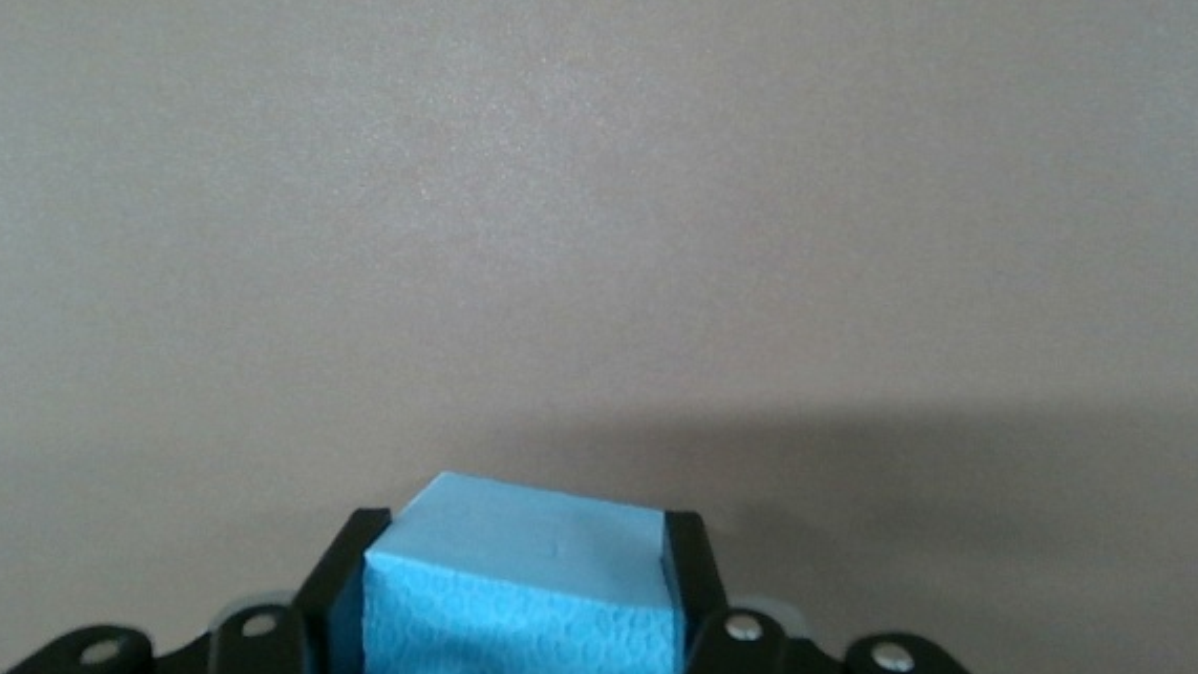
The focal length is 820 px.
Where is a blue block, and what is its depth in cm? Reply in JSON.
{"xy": [521, 620], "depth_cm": 12.6}
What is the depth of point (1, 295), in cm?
20.8
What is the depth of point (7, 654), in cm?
20.4
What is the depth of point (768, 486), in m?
0.187
